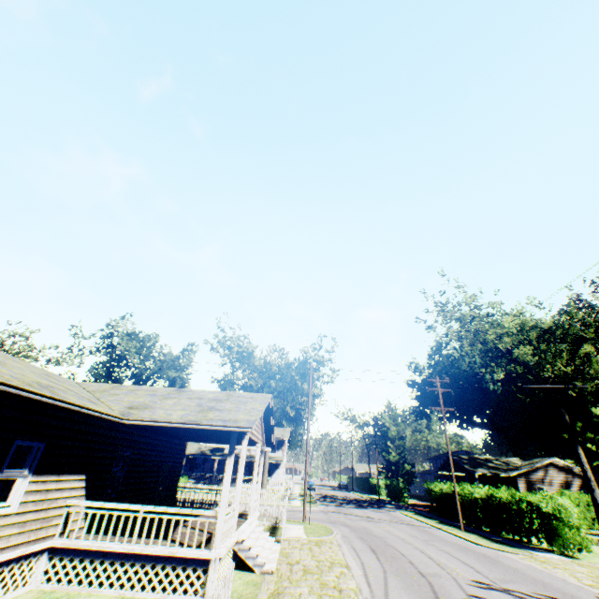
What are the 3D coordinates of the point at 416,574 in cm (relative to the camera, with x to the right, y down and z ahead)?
(471, 1101, 1200)

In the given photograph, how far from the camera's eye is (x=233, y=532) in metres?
11.0

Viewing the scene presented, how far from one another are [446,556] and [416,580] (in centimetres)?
555

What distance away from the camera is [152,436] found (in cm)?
1461

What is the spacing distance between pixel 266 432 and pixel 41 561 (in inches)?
440

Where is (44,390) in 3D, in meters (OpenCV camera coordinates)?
(-6.22, 2.22, 7.30)

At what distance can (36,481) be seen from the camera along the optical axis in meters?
8.28

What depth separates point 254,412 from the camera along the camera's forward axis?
39.1ft

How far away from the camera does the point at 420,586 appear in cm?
1065

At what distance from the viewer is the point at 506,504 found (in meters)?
21.2

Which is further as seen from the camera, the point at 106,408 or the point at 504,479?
the point at 504,479

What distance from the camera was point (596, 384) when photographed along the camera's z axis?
1177 inches

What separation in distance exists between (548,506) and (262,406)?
18.8 metres

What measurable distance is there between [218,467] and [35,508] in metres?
47.7

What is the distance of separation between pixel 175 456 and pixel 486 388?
5977cm

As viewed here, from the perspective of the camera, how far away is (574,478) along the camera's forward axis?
37.2 metres

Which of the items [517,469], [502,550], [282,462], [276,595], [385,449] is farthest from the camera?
[385,449]

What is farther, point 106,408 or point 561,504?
point 561,504

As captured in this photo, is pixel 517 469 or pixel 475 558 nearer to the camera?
pixel 475 558

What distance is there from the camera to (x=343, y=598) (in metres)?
9.09

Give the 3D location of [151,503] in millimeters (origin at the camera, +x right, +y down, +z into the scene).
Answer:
(-7376, 10121, 14891)

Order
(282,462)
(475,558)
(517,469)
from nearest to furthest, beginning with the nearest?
1. (475,558)
2. (517,469)
3. (282,462)

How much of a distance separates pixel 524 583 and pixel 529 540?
10.0m
